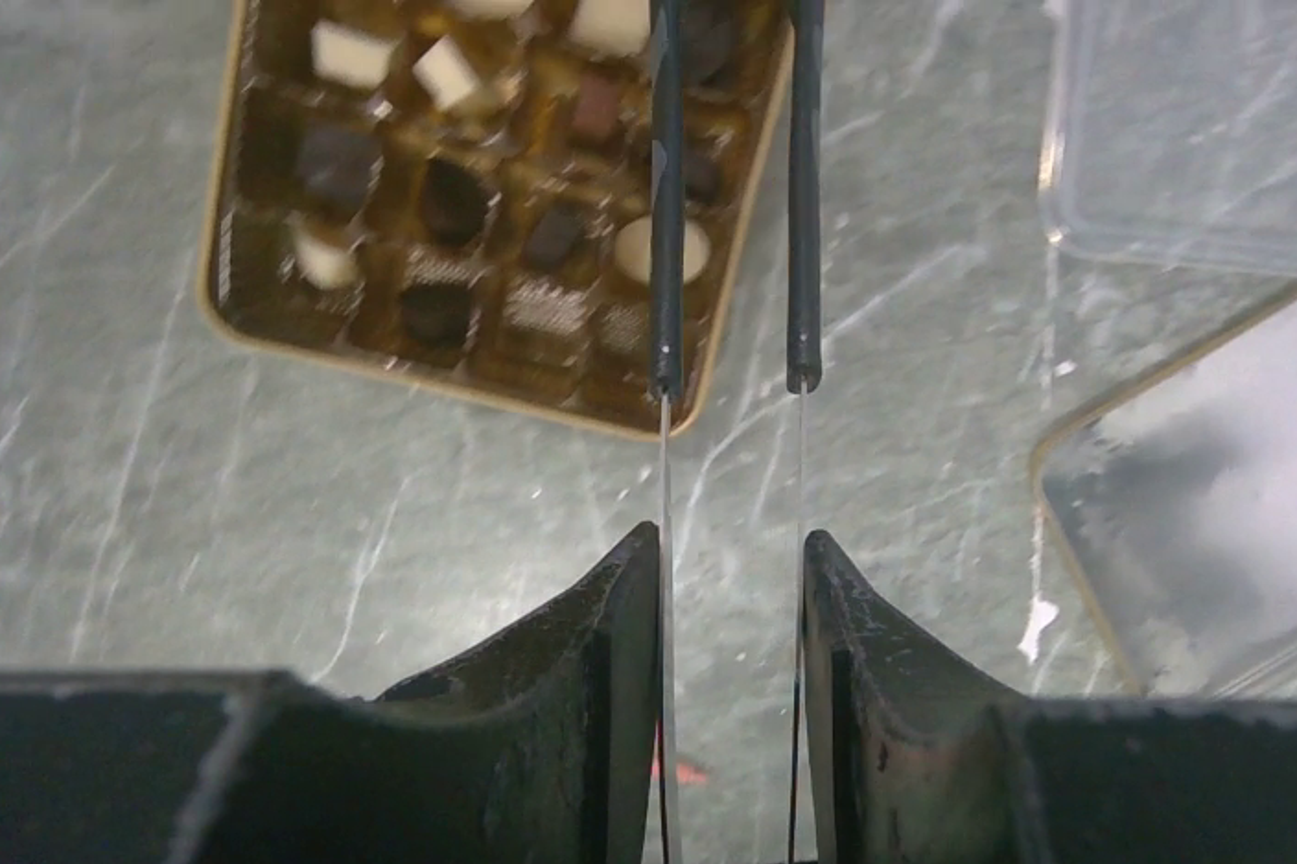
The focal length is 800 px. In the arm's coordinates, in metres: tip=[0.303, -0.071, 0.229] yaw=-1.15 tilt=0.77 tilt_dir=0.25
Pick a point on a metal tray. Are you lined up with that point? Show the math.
Metal tray: at (1235, 498)
Going straight down, the gripper lands at: (681, 421)
Error right in the image ≈ 0.282 m
Error up in the image ≈ -0.041 m
Image right, in the arm's axes = (cos(yaw), sin(yaw)) = (cos(-1.15), sin(-1.15)) = (0.408, -0.913)
Image up, in the arm's axes = (-sin(yaw), cos(yaw)) = (0.913, 0.408)
Move = error right · image right + error up · image up = 0.282 · (0.408, -0.913) + (-0.041) · (0.913, 0.408) = (0.078, -0.274) m
Target = tip + move = (0.303, -0.071) + (0.078, -0.274) = (0.381, -0.345) m
Distance to move = √(0.078² + (-0.274)²) = 0.285 m
Lined up (within 0.02 m)? 0.285 ≥ 0.02, so no
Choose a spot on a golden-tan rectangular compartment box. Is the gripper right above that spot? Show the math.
Golden-tan rectangular compartment box: at (417, 221)
Going straight down, the gripper lands at: (681, 421)
Error right in the image ≈ -0.097 m
Error up in the image ≈ 0.079 m
Image right, in the arm's axes = (cos(yaw), sin(yaw)) = (cos(-1.15), sin(-1.15)) = (0.408, -0.913)
Image up, in the arm's axes = (-sin(yaw), cos(yaw)) = (0.913, 0.408)
Move = error right · image right + error up · image up = -0.097 · (0.408, -0.913) + 0.079 · (0.913, 0.408) = (0.033, 0.121) m
Target = tip + move = (0.303, -0.071) + (0.033, 0.121) = (0.336, 0.050) m
Distance to move = √(0.033² + 0.121²) = 0.125 m
Lined up (within 0.02 m)? 0.125 ≥ 0.02, so no
